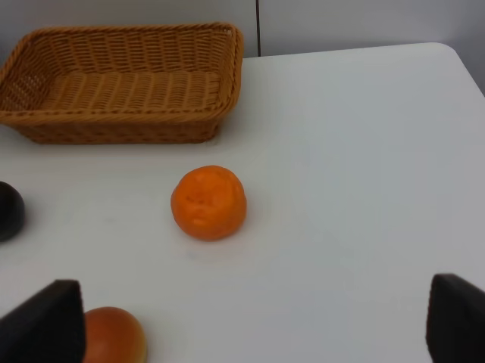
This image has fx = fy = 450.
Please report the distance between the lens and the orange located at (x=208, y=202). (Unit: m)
0.42 metres.
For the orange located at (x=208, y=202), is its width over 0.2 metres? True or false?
False.
